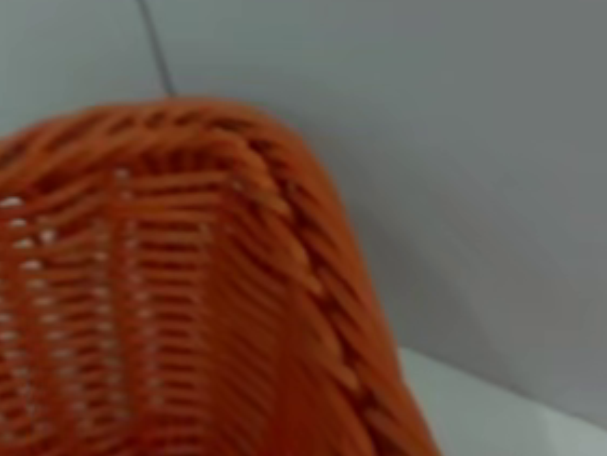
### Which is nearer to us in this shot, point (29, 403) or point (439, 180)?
point (439, 180)

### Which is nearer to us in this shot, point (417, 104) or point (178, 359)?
point (417, 104)

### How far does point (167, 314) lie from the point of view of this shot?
about 31.8 cm

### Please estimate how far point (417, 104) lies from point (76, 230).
about 8.4 cm

